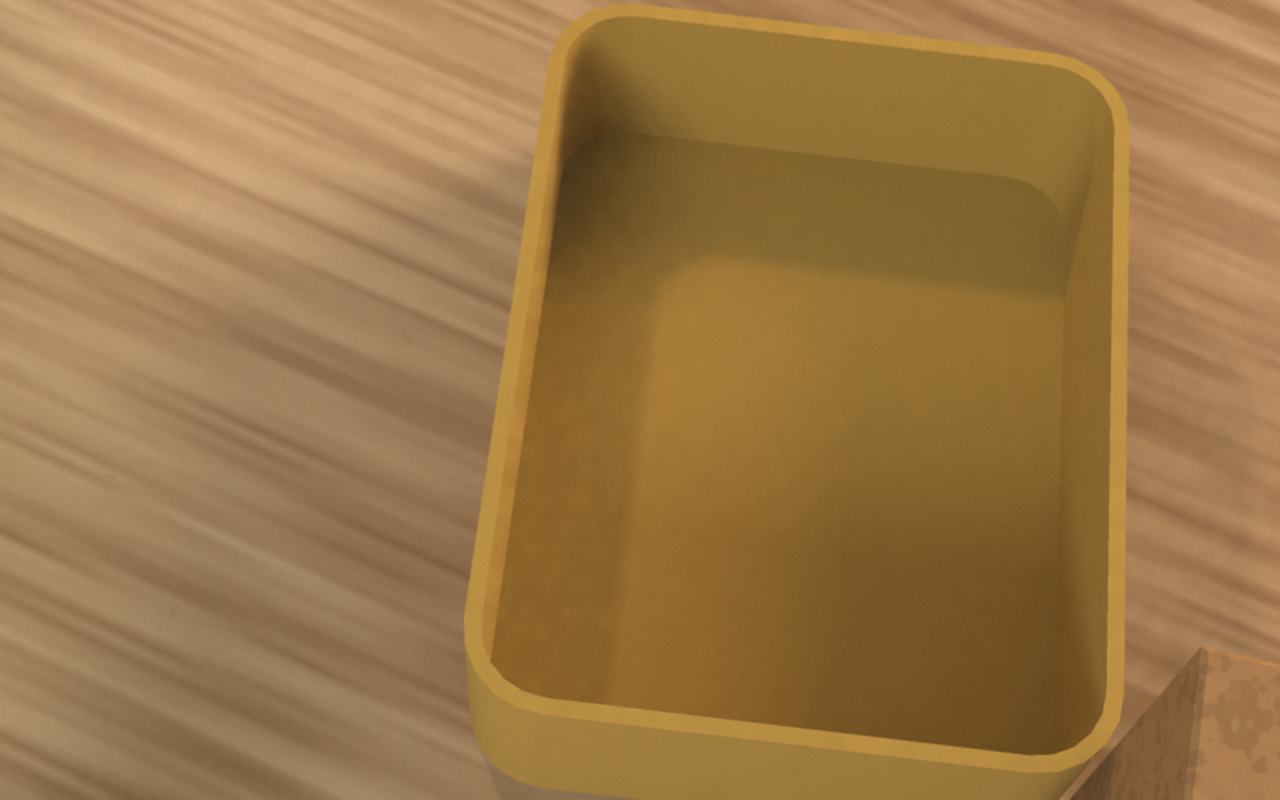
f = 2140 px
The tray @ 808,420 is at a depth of 0.343m.
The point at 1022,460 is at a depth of 0.341m.
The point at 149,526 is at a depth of 0.333m.
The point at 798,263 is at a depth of 0.355m.
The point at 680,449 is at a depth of 0.339m.
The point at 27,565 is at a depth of 0.329m.
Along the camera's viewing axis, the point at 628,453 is 0.339m out.
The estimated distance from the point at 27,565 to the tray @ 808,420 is 0.124m.
